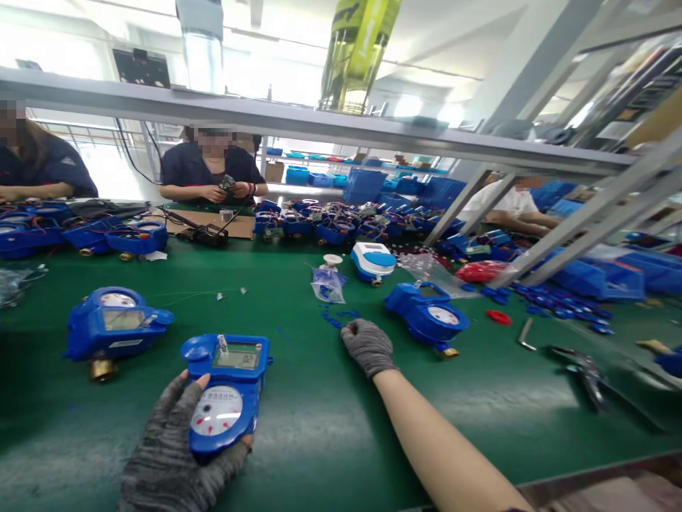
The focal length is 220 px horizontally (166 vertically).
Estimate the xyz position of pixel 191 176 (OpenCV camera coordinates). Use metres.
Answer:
(-0.736, -0.528, 0.944)

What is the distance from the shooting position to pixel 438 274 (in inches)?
34.17

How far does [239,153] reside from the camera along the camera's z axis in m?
0.971

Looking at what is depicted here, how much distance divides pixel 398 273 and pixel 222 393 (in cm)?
63.0

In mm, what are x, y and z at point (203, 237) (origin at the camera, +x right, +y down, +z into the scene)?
(-522, -93, 743)

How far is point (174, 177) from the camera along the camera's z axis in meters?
0.909

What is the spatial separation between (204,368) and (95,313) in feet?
0.671

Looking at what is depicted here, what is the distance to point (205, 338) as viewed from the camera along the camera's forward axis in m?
0.262

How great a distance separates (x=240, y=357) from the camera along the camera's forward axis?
0.273 meters

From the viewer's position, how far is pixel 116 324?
0.865 feet

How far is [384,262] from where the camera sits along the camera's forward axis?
0.659m

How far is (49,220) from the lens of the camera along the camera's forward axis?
0.439 meters

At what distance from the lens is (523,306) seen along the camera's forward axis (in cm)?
83.4

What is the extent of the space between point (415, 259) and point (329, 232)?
14.00 inches

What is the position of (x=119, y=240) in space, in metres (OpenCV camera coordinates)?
(-0.590, -0.056, 0.468)

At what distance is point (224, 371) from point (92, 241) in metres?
0.616
